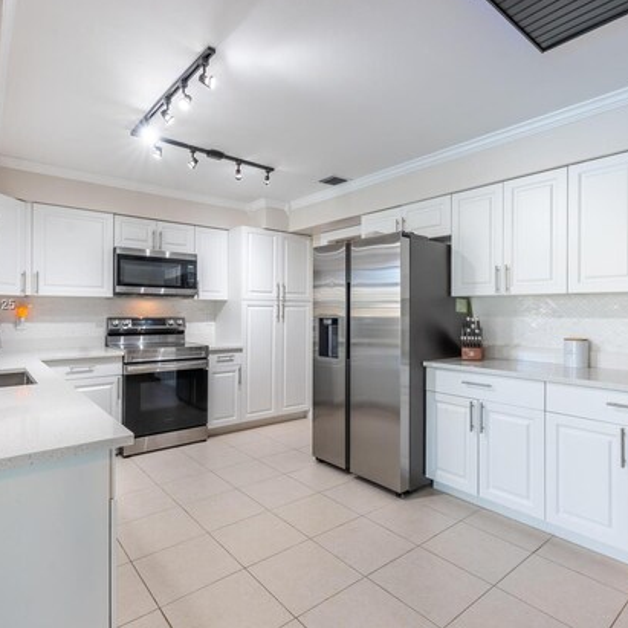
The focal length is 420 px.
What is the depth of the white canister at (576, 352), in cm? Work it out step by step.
Edge pixels: (576, 337), (577, 368)
Actual span ≈ 20.2 cm
Apparent span = √((577 − 576)² + (368 − 337)²) = 31 px
Distance from the camera = focal length × actual span / apparent span = 420 × 20.2 / 31 = 273.7 cm
